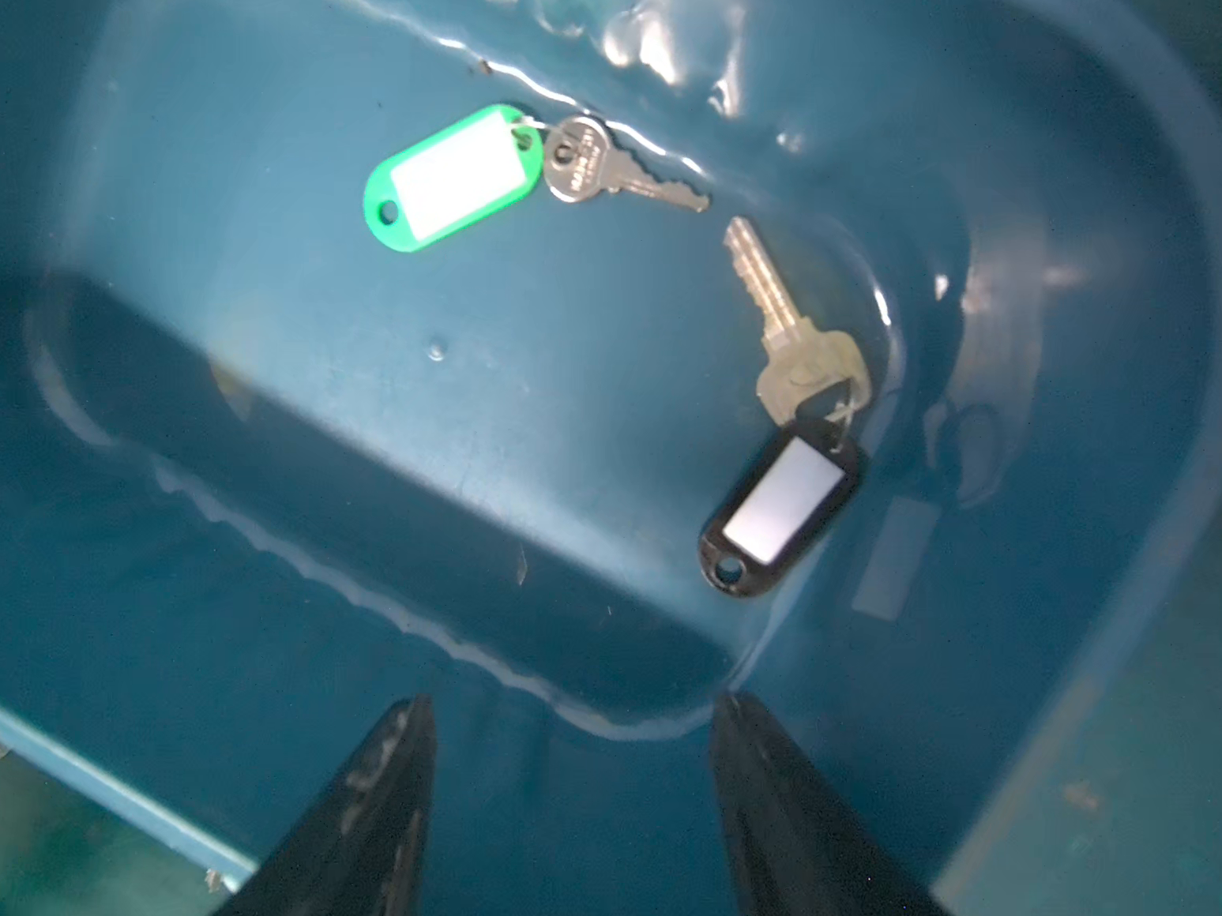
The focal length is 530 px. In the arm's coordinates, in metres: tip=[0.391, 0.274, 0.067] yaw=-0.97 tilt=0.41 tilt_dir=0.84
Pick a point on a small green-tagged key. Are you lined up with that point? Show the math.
Small green-tagged key: pixel (469, 171)
Spot straight below the gripper: (596, 632)
Offset right in the image ≈ -0.032 m
Offset up in the image ≈ 0.112 m
Image right, in the arm's axes = (cos(yaw), sin(yaw)) = (cos(-0.97), sin(-0.97)) = (0.565, -0.825)
Image up, in the arm's axes = (-sin(yaw), cos(yaw)) = (0.825, 0.565)
Move = offset right * image right + offset up * image up = -0.032 * (0.565, -0.825) + 0.112 * (0.825, 0.565) = (0.074, 0.090) m
Goal = tip + move = (0.391, 0.274) + (0.074, 0.090) = (0.465, 0.364) m
Length of the move = sqrt(0.074^2 + 0.090^2) = 0.117 m
Lined up (within 0.02 m)? 0.117 >= 0.02, so no
